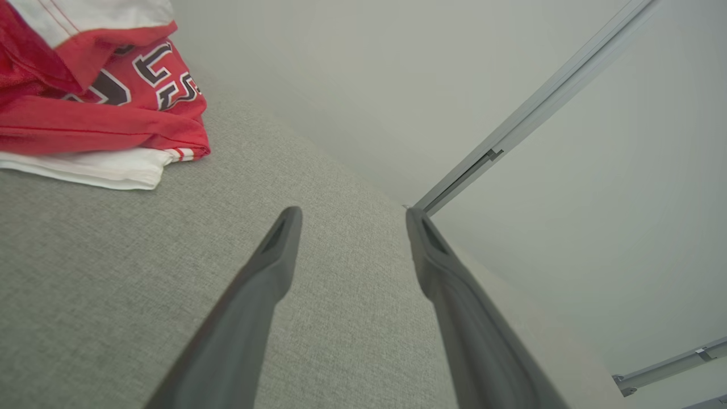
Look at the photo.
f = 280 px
<question>Compute the norm of the vector from the point at [116, 329] to the point at [490, 90]. Report lengths in centimetres. Just the number.</question>
<answer>69.3</answer>
<question>The point at [277, 157] — depth in centimetres? Just the number.</question>
<answer>32.3</answer>
<question>How much distance lies between the point at [582, 257] and the point at [525, 311], point to point in centimetres? Just the number.</question>
<answer>46.9</answer>
<question>Let me know the depth of the point at [333, 297]. Report lengths in centimetres. Just the number.</question>
<answer>23.0</answer>
<question>closer to camera: the point at [116, 329] or the point at [525, 311]?</question>
<answer>point at [116, 329]</answer>
<question>So how far away from us is the point at [490, 90] in this picture in centimetres? Just the number.</question>
<answer>60.5</answer>
